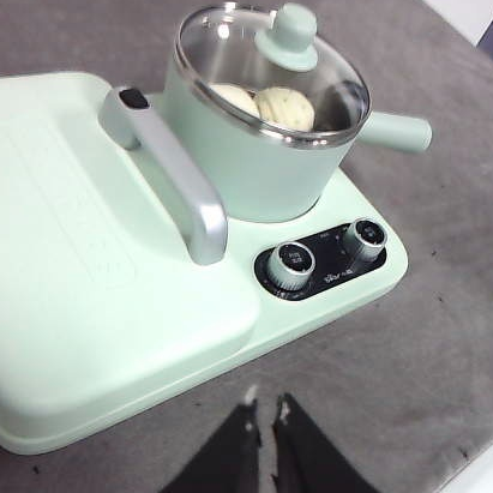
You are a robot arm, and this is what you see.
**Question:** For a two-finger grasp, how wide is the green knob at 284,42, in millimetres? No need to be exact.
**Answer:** Around 41 mm

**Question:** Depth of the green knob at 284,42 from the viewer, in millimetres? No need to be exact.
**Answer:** Around 385 mm

